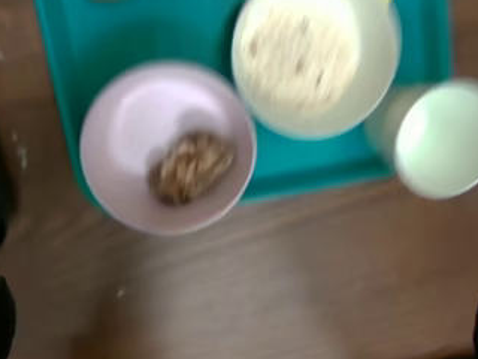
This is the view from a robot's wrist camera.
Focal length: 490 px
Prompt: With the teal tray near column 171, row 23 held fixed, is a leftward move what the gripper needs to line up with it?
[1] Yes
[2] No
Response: 1

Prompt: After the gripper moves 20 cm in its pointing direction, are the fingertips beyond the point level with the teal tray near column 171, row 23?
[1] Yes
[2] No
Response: 2

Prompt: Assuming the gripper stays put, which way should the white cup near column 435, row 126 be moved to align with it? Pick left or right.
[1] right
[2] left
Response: 2

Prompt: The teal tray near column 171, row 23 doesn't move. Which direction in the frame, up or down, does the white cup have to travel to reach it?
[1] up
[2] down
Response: 1

